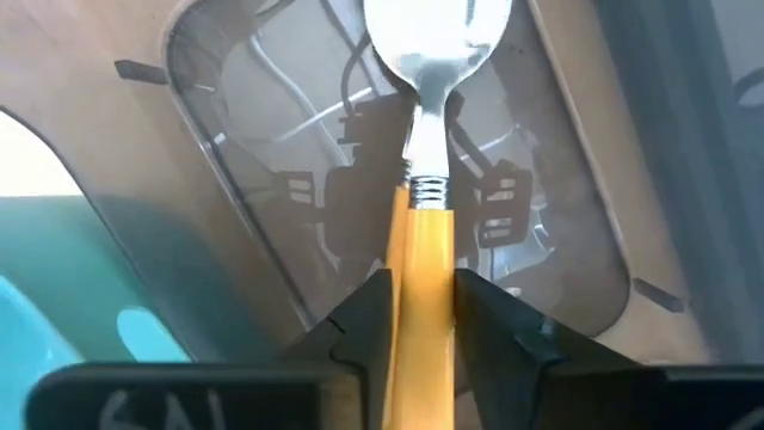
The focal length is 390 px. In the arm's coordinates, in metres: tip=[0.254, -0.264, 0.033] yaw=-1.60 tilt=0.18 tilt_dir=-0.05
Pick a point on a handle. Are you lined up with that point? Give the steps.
Handle: pixel (423, 387)
Going straight down, the gripper lands at: (421, 284)
Error right in the picture ≈ 0.000 m
Error up in the picture ≈ -0.021 m
Picture right, in the arm's axes = (cos(yaw), sin(yaw)) = (cos(-1.60), sin(-1.60)) = (-0.029, -1.000)
Picture up, in the arm's axes = (-sin(yaw), cos(yaw)) = (1.000, -0.029)
Move = error right · picture right + error up · picture up = 0.000 · (-0.029, -1.000) + (-0.021) · (1.000, -0.029) = (-0.021, 0.001) m
Target = tip + move = (0.254, -0.264) + (-0.021, 0.001) = (0.233, -0.263) m
Distance to move = √((-0.021)² + 0.001²) = 0.021 m
Lined up (within 0.02 m)? 0.021 ≥ 0.02, so no
